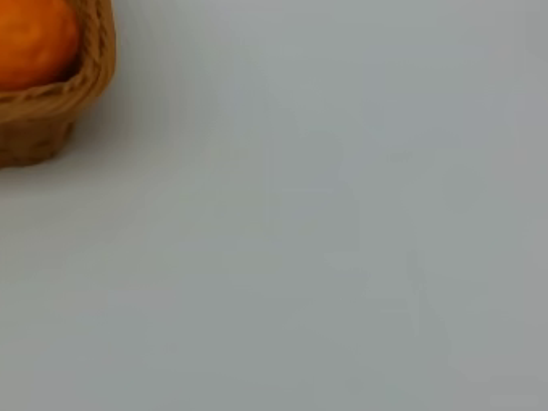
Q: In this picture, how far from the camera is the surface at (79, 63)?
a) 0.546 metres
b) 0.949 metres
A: a)
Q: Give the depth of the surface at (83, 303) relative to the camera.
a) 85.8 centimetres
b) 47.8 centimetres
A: b)
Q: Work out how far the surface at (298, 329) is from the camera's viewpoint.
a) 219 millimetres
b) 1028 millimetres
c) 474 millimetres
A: c)
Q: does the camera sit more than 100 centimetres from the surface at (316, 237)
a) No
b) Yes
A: a)
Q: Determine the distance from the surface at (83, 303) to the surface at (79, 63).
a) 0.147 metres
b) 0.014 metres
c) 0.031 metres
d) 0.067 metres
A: a)
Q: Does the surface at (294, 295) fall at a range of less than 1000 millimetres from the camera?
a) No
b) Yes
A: b)
